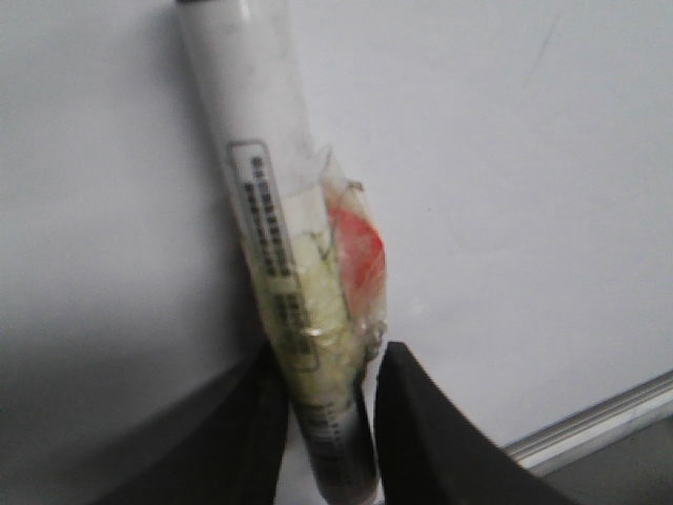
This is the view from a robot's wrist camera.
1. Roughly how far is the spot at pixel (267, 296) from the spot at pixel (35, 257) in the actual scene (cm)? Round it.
around 4 centimetres
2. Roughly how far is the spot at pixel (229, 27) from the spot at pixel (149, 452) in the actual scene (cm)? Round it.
around 9 centimetres
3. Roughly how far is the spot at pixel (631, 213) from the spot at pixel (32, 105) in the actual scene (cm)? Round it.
around 15 centimetres
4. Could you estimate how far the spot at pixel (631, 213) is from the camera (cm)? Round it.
around 15 centimetres
